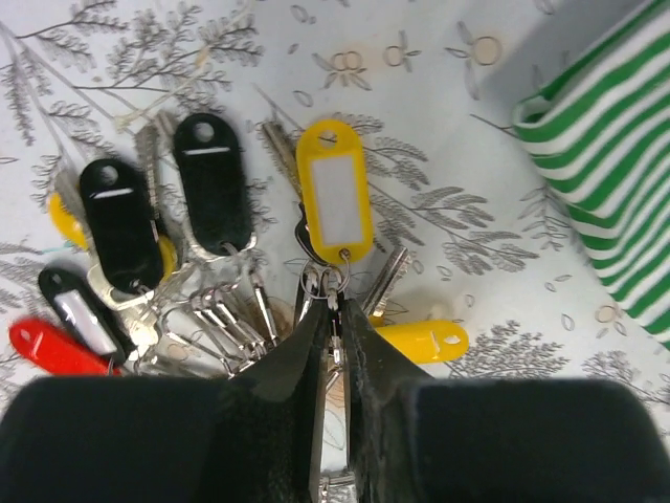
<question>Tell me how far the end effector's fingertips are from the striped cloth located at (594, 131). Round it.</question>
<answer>9 cm</answer>
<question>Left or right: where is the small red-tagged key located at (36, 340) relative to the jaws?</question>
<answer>left</answer>
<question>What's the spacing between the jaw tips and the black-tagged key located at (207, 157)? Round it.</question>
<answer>7 cm</answer>
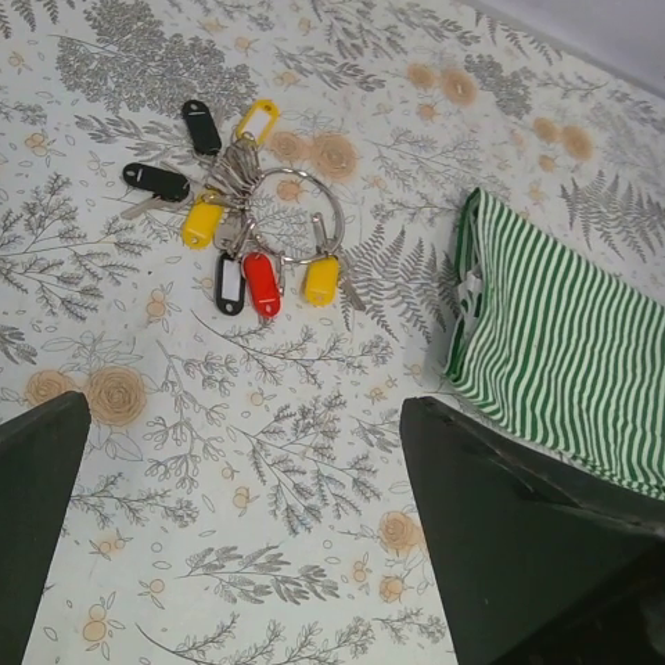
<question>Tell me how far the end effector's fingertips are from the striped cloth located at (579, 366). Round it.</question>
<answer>43 cm</answer>
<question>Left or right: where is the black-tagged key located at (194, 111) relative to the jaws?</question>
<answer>left</answer>
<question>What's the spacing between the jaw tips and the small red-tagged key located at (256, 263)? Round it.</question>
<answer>26 cm</answer>
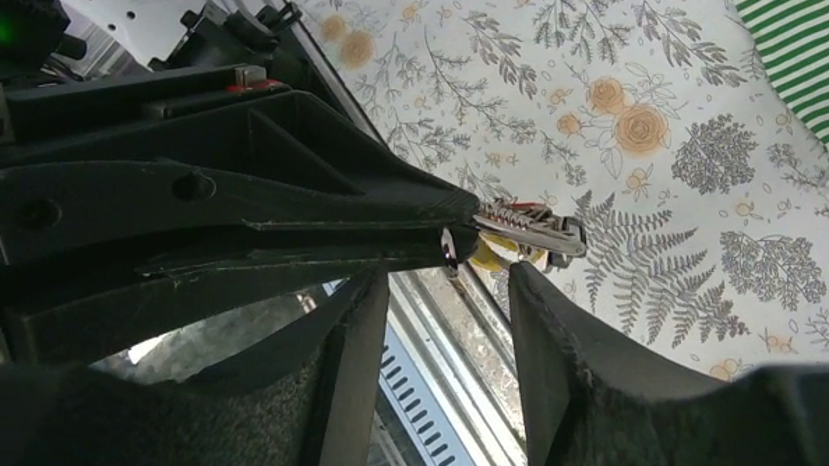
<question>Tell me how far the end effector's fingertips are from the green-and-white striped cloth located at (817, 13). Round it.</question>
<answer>38 cm</answer>
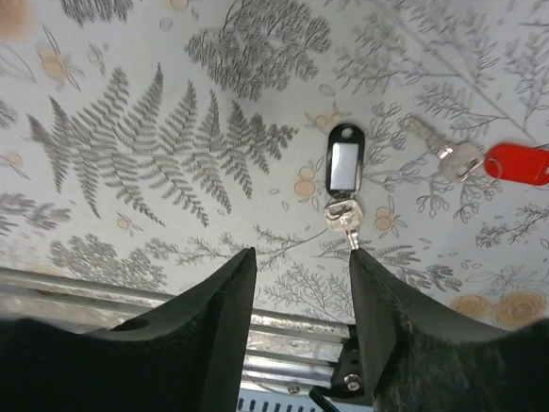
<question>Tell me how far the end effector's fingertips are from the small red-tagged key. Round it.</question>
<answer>15 cm</answer>
